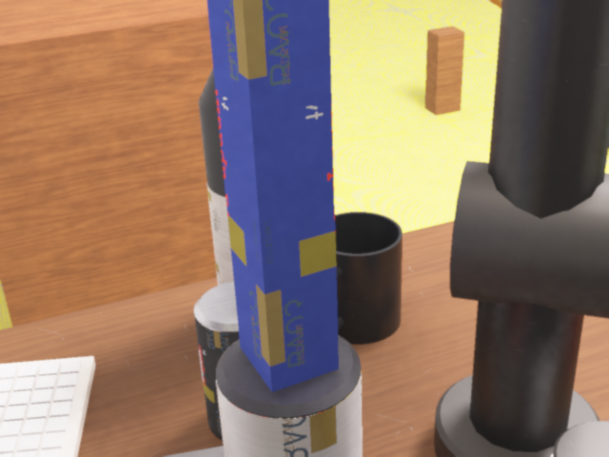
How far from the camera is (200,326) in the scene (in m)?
0.64

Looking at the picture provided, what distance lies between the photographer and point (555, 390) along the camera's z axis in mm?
600

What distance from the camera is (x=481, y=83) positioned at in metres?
3.78

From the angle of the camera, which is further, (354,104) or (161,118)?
(354,104)

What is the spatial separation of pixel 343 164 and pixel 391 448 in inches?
96.60

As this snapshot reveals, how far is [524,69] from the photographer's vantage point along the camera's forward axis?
1.652ft

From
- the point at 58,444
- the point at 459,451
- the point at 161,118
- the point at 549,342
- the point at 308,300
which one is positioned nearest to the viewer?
the point at 308,300

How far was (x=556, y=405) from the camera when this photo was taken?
60.8cm

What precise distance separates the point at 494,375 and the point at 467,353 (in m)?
0.18

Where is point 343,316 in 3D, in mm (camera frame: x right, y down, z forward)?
(37, 82, 791)

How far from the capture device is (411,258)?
3.067ft

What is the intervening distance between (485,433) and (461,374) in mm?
125

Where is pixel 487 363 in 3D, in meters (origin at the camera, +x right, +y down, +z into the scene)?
(0.132, 0.097, 0.607)

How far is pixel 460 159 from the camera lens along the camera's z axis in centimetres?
309.5

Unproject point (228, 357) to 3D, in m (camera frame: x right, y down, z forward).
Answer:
(-0.039, 0.066, 0.433)

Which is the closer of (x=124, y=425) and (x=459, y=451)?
(x=459, y=451)

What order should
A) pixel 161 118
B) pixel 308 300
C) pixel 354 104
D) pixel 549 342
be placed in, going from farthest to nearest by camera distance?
pixel 354 104 → pixel 161 118 → pixel 549 342 → pixel 308 300

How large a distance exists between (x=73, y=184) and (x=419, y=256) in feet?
4.16

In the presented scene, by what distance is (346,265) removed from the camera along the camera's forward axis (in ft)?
2.50

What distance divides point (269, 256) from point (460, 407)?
35.3 cm

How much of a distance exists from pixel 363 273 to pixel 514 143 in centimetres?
26.8

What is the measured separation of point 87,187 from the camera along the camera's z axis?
6.624ft
